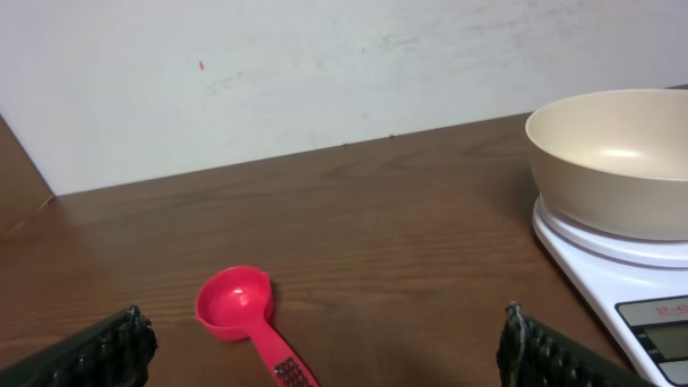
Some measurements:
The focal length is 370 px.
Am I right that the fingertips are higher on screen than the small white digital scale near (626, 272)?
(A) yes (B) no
(B) no

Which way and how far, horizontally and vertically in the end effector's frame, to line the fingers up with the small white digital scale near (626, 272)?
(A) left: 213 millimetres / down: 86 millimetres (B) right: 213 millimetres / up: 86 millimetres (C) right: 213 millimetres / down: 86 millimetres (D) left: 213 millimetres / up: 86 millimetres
(C) right: 213 millimetres / down: 86 millimetres

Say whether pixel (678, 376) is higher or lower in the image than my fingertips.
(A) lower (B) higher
(A) lower

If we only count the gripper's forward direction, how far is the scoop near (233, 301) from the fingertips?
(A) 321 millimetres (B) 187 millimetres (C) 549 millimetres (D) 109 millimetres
(B) 187 millimetres

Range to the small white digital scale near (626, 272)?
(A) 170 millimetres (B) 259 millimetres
(B) 259 millimetres

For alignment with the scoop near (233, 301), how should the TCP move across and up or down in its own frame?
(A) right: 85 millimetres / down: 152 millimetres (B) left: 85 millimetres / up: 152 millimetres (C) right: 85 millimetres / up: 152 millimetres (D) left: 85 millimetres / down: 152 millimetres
(D) left: 85 millimetres / down: 152 millimetres

